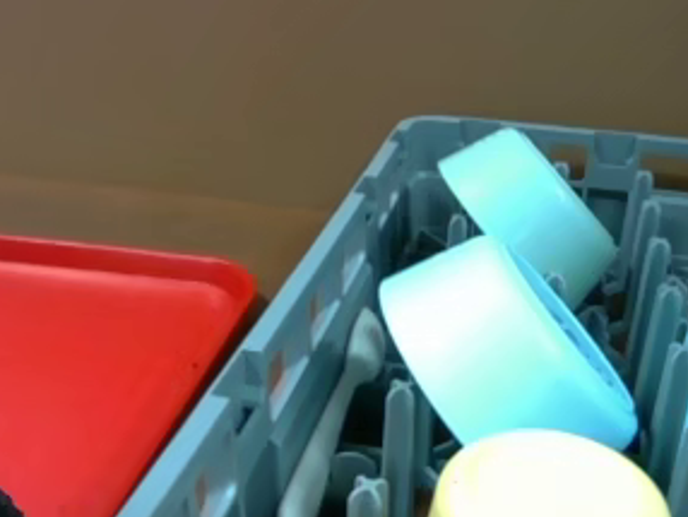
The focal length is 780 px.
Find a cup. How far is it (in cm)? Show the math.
Position in the image: (523, 205)
Opposite edges: (471, 145), (593, 284)
Size in pixels = sqrt((593 - 471)^2 + (284 - 145)^2) = 185 px
Physical size: about 10.1 cm
Distance = focal length * physical size / size in pixels = 780 * 10.1 / 185 = 42.6 cm
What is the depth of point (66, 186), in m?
0.692
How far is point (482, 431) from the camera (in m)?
0.263
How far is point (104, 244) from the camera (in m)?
0.587
